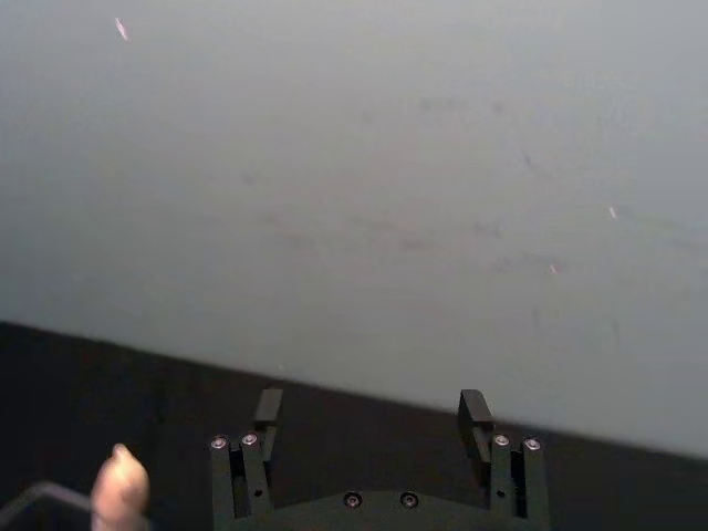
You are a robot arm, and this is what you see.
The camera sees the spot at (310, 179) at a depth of 40.1 cm.
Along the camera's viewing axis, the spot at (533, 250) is 35.5 cm out.
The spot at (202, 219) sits 45.6 cm from the camera.
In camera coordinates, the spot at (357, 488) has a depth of 33.9 cm.
